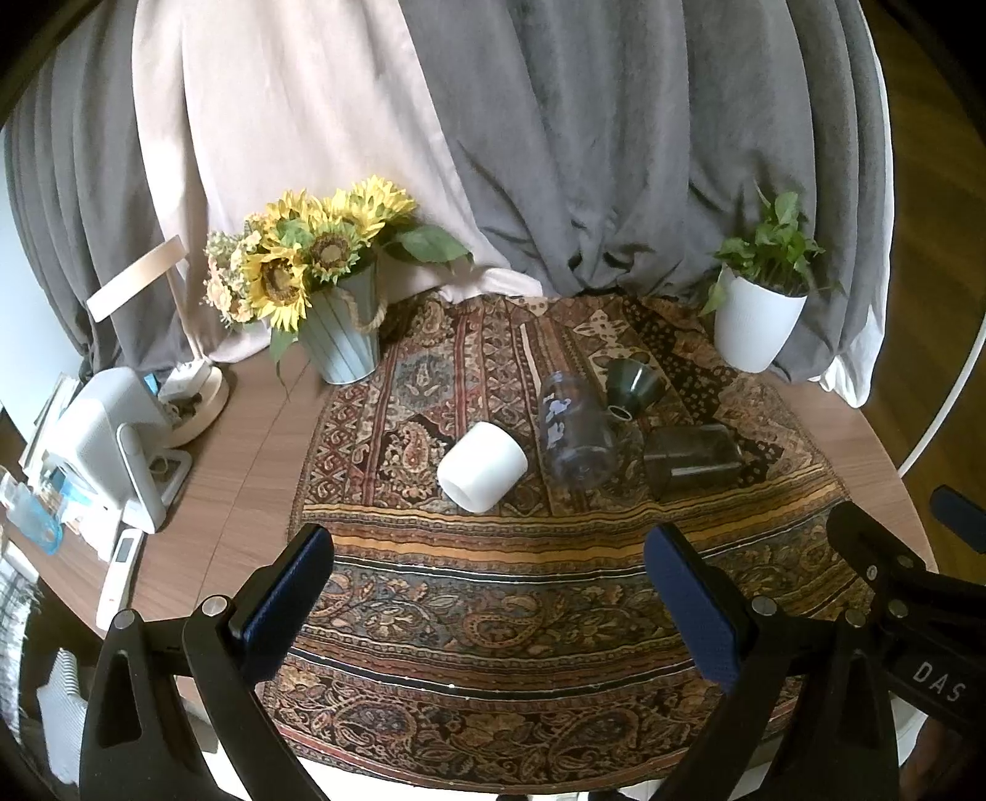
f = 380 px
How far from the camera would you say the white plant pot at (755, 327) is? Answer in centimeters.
40.0
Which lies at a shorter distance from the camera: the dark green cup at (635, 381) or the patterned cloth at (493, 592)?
patterned cloth
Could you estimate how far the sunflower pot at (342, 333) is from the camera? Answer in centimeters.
46.1
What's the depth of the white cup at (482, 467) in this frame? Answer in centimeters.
34.6
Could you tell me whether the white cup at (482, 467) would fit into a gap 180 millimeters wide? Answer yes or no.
Yes.
